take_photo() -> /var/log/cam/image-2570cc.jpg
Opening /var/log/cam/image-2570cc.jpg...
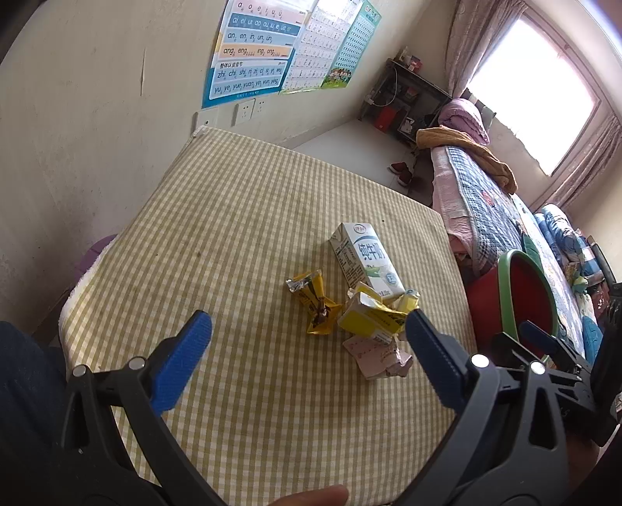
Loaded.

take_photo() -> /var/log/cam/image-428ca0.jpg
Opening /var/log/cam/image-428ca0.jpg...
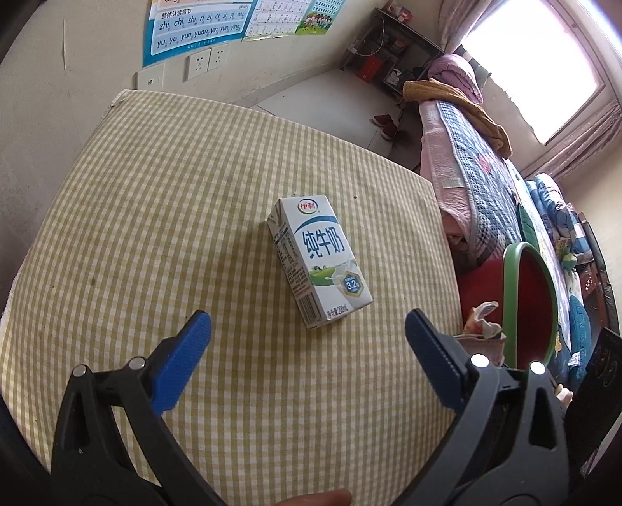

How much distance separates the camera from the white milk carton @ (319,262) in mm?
190
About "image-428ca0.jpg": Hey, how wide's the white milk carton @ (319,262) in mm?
62
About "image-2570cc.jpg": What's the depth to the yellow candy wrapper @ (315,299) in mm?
233
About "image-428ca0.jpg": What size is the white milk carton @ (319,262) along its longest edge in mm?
109
